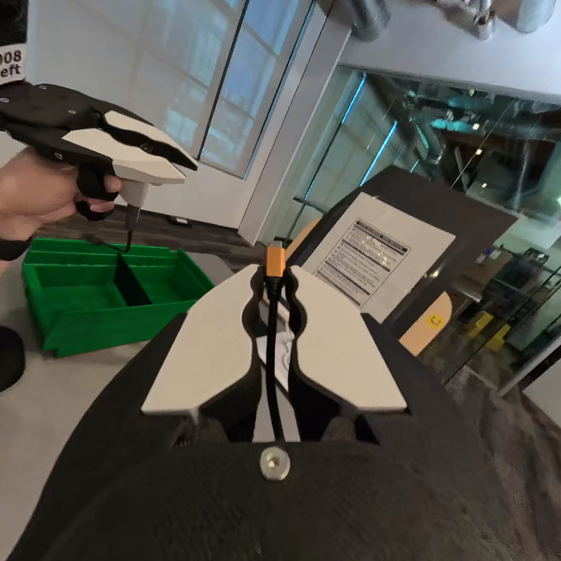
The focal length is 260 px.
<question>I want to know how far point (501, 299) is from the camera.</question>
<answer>4840mm</answer>
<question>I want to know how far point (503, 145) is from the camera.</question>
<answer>4406mm</answer>
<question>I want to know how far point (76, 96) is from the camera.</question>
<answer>233mm</answer>
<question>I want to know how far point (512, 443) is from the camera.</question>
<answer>2244mm</answer>
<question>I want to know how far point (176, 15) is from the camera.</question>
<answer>2239mm</answer>
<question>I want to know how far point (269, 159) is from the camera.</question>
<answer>3536mm</answer>
